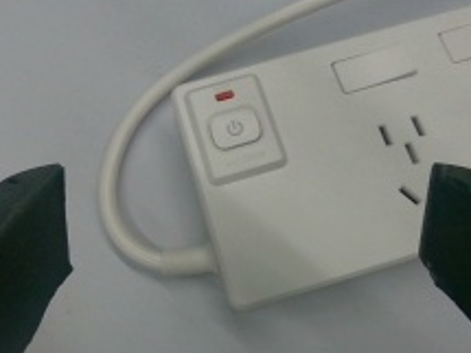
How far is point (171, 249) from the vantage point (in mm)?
189

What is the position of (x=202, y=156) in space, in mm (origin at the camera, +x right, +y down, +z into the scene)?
(-12, -7, 174)

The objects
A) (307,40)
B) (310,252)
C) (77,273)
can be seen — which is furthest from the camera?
(307,40)

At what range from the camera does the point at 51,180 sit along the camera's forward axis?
0.09 meters

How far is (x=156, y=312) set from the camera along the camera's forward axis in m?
0.18

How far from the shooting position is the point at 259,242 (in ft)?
0.54

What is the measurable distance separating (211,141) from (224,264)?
44 mm

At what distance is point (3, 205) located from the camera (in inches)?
3.06

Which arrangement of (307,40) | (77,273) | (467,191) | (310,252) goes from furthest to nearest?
(307,40) > (77,273) > (310,252) > (467,191)

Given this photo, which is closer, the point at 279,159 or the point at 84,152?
the point at 279,159

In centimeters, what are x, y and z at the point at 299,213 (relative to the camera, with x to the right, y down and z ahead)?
(2.2, 1.3, 16.9)

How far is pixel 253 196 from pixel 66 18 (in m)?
0.13

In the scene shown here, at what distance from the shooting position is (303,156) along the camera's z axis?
0.571 ft

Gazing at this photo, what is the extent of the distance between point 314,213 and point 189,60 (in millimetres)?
84

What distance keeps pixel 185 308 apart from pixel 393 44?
129 mm

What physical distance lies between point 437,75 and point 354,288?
0.283ft

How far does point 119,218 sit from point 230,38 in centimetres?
8.7

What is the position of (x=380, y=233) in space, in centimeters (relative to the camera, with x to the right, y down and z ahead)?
(4.9, 1.9, 16.7)

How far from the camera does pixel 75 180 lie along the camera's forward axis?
197 mm

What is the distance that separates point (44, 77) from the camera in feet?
0.69

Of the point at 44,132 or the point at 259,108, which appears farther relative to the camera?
the point at 44,132

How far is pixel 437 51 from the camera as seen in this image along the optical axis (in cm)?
18.6

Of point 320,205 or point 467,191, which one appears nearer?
point 467,191
